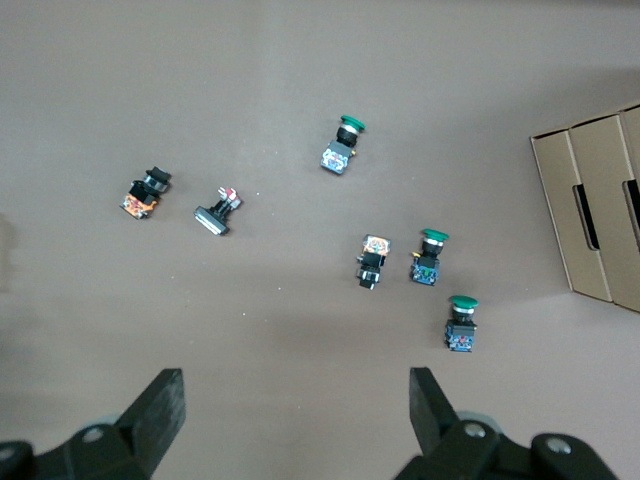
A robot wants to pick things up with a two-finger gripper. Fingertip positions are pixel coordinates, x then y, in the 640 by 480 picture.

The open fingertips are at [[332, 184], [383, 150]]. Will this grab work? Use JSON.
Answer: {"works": false, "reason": "slips"}

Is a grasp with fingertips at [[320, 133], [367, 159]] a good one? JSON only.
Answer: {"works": true}

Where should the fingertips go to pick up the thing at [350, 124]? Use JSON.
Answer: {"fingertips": [[325, 137], [361, 156]]}

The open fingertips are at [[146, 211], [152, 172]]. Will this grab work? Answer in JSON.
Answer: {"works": false, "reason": "too_narrow"}

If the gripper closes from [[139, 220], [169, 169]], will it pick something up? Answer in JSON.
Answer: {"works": true}

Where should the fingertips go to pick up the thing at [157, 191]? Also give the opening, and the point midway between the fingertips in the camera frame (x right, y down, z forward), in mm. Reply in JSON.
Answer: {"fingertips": [[127, 184], [166, 210]], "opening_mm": 68, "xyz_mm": [-260, -66, 570]}

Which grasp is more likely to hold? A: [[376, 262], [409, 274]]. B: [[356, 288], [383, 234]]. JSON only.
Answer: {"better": "B", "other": "finger_hits_object"}

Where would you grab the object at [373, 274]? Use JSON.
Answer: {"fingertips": [[353, 257], [387, 267]]}

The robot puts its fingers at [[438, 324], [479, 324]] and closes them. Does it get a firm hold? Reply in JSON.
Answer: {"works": true}

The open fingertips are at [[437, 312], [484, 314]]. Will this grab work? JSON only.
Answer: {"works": true}

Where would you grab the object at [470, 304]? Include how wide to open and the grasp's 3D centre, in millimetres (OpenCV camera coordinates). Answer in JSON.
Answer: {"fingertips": [[440, 321], [478, 323]], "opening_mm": 59, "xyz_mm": [206, 121, 581]}

